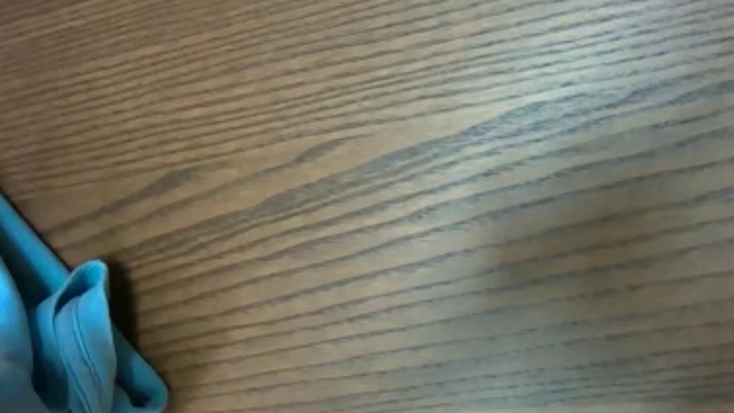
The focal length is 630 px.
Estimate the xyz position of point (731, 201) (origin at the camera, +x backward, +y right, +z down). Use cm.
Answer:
(-21.6, 13.1, -0.2)

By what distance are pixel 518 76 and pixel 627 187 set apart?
5.9 centimetres

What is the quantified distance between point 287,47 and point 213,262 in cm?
10.0

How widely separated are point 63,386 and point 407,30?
0.743 ft

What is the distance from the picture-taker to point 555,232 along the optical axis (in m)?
0.238

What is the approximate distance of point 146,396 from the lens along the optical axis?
0.999ft

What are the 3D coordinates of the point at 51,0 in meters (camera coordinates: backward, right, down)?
(-0.306, -0.143, -0.094)

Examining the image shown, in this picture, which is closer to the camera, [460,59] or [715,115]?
[715,115]

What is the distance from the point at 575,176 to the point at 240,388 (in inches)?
6.92

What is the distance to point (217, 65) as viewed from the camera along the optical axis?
0.280m

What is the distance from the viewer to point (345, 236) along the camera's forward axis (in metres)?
0.268

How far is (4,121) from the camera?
1.056 feet

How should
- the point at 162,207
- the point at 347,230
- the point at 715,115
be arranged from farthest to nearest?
the point at 162,207 → the point at 347,230 → the point at 715,115

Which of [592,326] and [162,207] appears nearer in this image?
[592,326]

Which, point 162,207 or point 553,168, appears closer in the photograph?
point 553,168

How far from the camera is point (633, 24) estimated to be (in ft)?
0.730

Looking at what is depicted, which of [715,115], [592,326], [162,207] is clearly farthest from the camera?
[162,207]

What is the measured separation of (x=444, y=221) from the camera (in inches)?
9.94

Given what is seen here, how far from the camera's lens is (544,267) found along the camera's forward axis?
24.1 cm

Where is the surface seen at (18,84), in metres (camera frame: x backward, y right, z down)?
(-0.317, -0.164, -0.057)

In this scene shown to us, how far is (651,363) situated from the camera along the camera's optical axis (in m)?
0.230

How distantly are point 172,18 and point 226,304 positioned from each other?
0.128 meters

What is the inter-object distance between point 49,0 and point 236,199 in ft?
0.423
